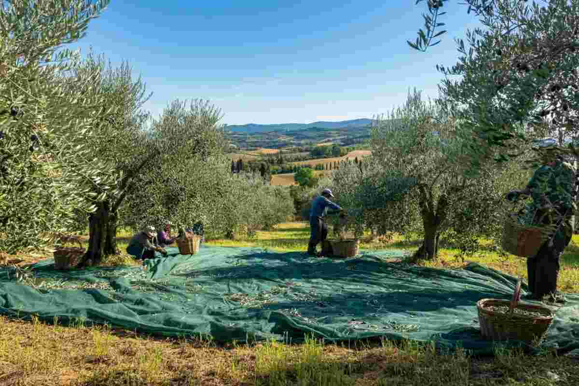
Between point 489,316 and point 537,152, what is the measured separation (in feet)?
9.35

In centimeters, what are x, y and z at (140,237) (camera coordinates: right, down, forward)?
(-439, 130, 1223)

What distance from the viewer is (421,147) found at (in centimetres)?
1251

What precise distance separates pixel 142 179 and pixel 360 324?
26.2ft

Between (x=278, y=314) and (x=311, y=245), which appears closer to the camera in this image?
(x=278, y=314)

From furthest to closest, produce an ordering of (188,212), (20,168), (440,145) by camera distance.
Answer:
(188,212)
(440,145)
(20,168)

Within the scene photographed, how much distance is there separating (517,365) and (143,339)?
5249mm

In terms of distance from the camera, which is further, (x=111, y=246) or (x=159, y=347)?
(x=111, y=246)

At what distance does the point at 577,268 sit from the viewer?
12828mm

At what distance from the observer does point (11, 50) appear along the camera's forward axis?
423 cm

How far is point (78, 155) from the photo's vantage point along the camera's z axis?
199 inches

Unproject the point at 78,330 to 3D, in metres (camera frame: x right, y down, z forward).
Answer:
(-3.47, 2.26, 6.84)

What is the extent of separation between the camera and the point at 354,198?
12367mm

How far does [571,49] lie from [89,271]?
11.7m

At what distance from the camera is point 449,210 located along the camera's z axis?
38.1 feet

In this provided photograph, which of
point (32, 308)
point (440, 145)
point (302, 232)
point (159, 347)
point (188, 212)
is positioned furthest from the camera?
point (302, 232)

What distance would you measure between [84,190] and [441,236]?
1029cm

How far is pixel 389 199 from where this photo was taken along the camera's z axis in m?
11.9

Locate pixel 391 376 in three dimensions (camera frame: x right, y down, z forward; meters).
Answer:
(1.20, 2.18, 4.92)

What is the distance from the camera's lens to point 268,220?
40.4 m

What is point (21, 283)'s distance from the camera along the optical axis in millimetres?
8750

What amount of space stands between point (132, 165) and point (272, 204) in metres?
29.8
